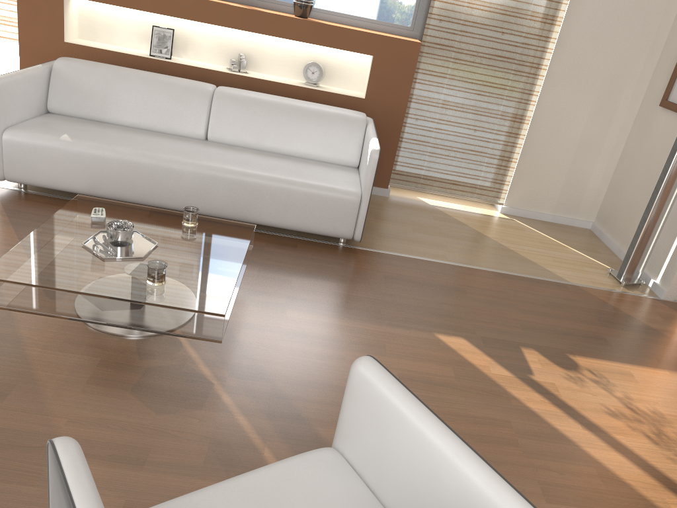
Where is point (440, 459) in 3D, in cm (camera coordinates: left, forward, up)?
(-22, 125, -44)

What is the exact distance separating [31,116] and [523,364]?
3.28 meters

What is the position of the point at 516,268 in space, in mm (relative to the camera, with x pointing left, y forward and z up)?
(-1185, 3901, -99)

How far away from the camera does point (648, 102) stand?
4.46 metres

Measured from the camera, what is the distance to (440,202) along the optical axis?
192 inches

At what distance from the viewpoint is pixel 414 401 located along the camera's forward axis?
4.43 ft

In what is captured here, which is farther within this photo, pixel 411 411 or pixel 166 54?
pixel 166 54

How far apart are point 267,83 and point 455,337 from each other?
2.51 metres

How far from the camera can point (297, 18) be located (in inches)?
166

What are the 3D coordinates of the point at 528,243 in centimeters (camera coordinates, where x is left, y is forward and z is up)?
(-142, 440, 8)

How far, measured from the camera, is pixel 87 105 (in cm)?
386

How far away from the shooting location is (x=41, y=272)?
2224 mm

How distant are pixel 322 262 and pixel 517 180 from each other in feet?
7.22

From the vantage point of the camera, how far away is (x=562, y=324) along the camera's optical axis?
330 cm

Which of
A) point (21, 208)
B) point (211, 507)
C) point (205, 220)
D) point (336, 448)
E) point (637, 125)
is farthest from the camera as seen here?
point (637, 125)

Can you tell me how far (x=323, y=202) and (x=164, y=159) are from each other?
966mm

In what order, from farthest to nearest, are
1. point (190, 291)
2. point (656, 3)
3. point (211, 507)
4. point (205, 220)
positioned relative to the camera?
point (656, 3)
point (205, 220)
point (190, 291)
point (211, 507)

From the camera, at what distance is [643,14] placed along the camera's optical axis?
4294 mm

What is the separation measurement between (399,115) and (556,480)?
3.04 m

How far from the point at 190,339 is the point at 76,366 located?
1.54 ft

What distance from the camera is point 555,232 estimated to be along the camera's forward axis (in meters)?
4.73

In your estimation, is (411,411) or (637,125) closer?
(411,411)

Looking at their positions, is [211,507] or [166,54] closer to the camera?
[211,507]
